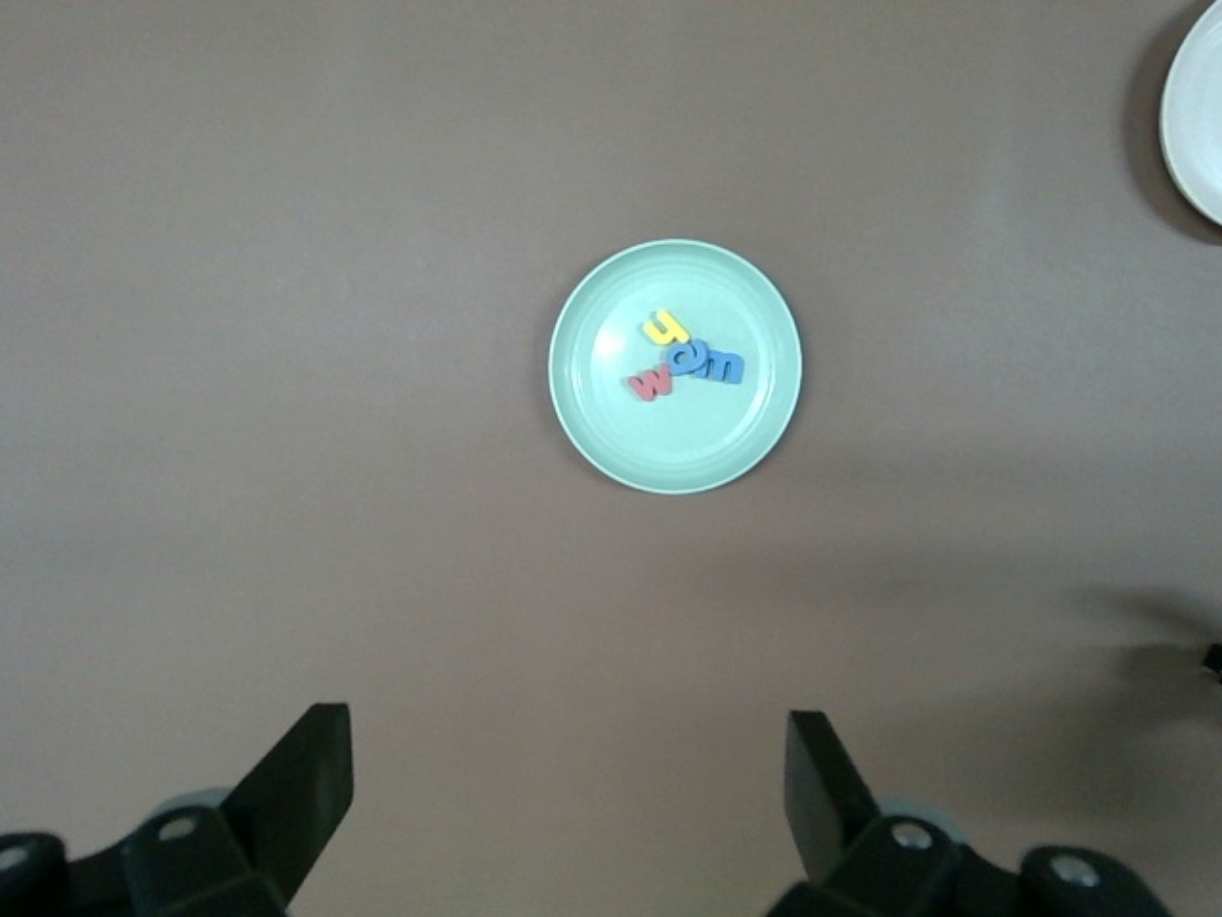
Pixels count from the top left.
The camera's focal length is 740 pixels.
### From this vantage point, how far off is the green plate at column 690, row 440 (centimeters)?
61.0 centimeters

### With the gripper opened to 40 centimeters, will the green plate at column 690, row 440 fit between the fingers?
yes

